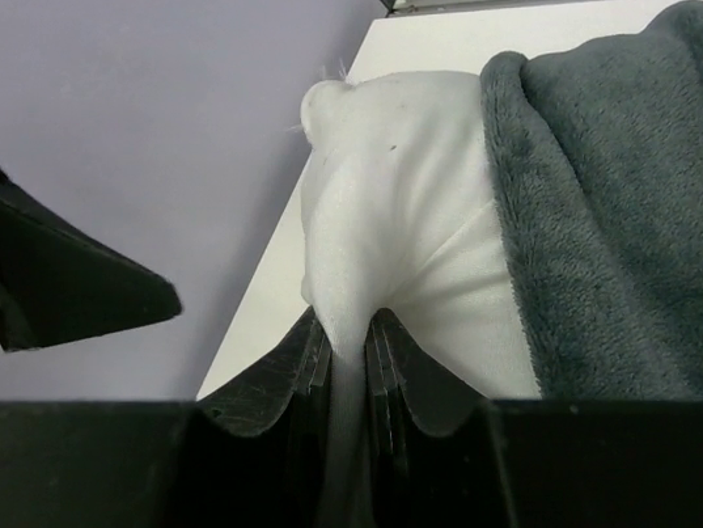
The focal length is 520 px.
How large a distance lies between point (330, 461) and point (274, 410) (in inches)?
1.20

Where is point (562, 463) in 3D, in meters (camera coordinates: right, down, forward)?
(0.013, 0.012, 0.031)

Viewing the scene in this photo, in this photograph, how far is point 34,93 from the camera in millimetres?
472

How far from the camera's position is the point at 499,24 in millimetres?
504

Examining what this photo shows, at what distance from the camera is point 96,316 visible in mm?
174

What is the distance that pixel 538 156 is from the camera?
0.15m

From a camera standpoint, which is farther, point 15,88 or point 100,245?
point 15,88

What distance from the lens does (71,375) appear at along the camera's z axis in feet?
1.91

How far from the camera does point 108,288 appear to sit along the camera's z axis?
0.558 ft

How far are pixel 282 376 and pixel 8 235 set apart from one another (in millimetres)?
129

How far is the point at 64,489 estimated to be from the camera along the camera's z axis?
1.18 inches

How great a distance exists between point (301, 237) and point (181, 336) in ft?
0.71

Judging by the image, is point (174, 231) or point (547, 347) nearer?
point (547, 347)

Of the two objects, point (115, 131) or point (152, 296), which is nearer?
point (152, 296)

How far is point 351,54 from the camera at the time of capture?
0.70m

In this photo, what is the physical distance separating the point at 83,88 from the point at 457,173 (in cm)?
48.1

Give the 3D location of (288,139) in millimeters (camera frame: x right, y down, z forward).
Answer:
(-84, -165, 677)

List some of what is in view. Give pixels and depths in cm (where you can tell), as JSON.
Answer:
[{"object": "pillow", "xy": [393, 185], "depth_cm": 13.8}, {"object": "pillowcase", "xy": [629, 197]}]
